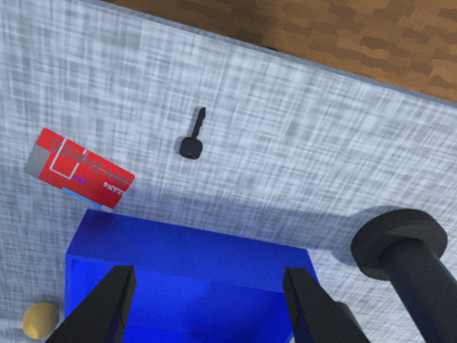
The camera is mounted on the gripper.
Tell me the gap between the fingertips and the card.
[a] 20 cm
[b] 40 cm
[c] 56 cm
[d] 28 cm
Answer:
a
tool tip to the bin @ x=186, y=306, distance please
[a] 54 cm
[b] 29 cm
[c] 8 cm
[d] 16 cm
Answer:
b
What's the distance from my viewpoint to the ball?
[a] 51 cm
[b] 36 cm
Answer:
b
does the gripper need to shift right to line up with the ball
[a] No
[b] Yes
Answer:
a
Checking: how far is pixel x=82, y=244 from my camera right now?
[a] 109 cm
[b] 14 cm
[c] 27 cm
[d] 54 cm
Answer:
c
